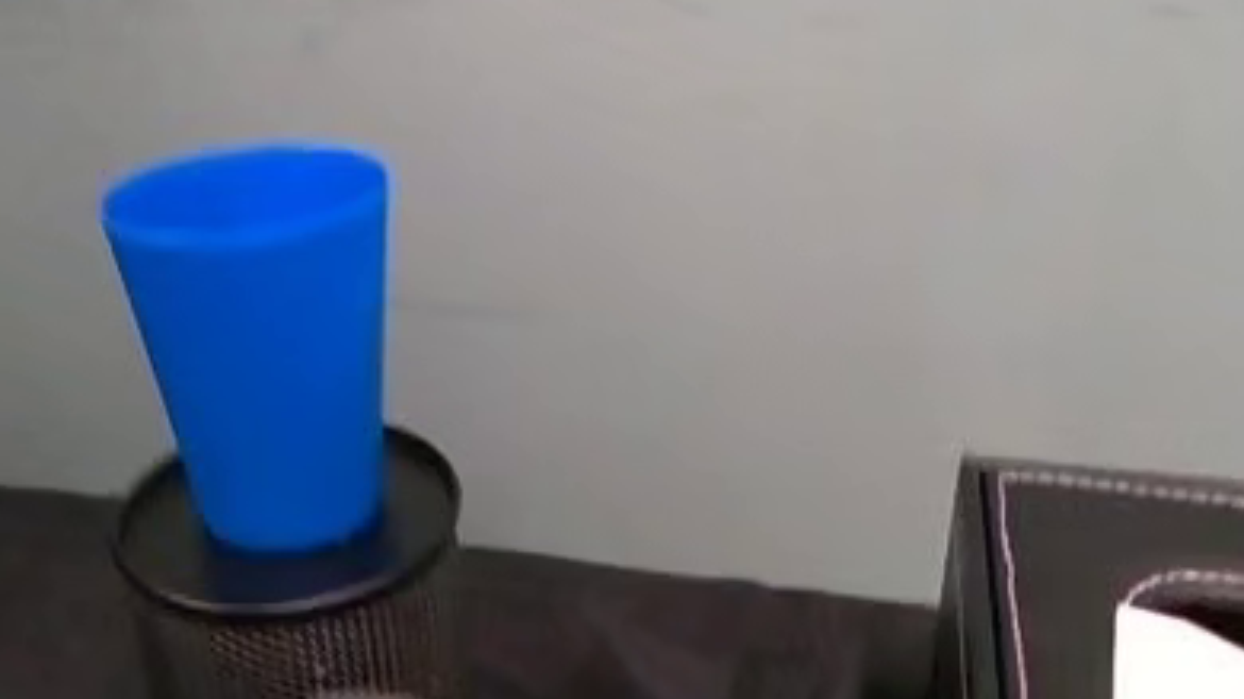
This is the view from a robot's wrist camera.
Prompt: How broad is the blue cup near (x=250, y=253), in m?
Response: Approx. 0.050 m

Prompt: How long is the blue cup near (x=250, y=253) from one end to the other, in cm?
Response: Approx. 9.5 cm

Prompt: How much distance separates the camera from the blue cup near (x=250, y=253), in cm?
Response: Approx. 25.0 cm

